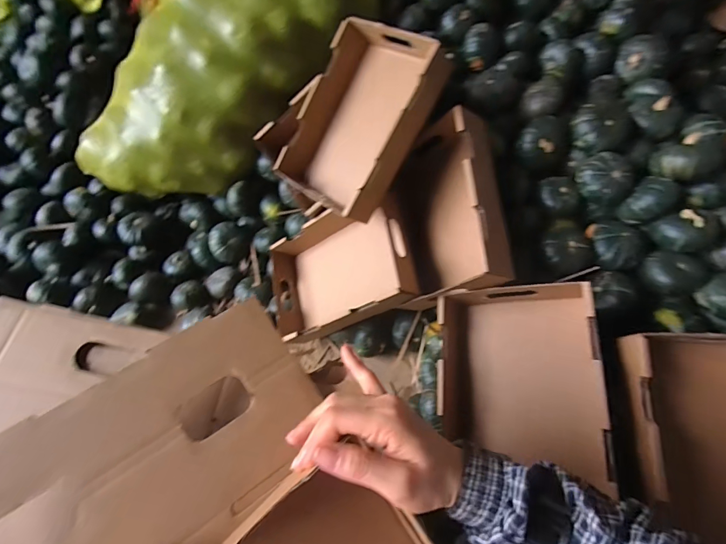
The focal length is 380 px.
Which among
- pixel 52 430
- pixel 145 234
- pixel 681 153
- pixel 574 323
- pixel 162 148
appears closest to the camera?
pixel 52 430

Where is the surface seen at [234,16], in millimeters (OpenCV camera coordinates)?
(-236, -468, 697)

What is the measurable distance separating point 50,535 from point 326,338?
580mm

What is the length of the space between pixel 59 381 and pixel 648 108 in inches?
36.49

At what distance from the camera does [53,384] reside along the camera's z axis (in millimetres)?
340

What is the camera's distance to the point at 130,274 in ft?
3.007

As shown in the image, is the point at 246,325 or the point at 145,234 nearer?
the point at 246,325

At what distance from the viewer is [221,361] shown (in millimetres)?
333

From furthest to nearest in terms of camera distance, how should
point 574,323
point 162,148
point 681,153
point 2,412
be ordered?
point 162,148 > point 681,153 > point 574,323 > point 2,412

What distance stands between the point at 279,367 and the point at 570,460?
41.3 cm

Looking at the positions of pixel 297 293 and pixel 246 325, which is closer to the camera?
pixel 246 325

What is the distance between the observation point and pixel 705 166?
59.2cm

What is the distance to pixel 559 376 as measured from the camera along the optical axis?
54.1 cm

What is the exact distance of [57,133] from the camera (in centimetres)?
97.2

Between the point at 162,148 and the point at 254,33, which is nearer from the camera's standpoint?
the point at 254,33

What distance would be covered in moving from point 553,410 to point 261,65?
30.65 inches

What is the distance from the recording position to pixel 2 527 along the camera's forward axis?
26.8 cm

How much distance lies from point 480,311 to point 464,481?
1.335 feet

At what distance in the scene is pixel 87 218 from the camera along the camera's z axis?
935 mm

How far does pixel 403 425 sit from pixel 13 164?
121.0 cm

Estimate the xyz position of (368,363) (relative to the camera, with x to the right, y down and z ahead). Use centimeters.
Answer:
(1.0, 19.1, 79.9)

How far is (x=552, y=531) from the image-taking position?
0.257m

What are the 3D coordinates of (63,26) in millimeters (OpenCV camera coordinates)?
(-768, -629, 974)
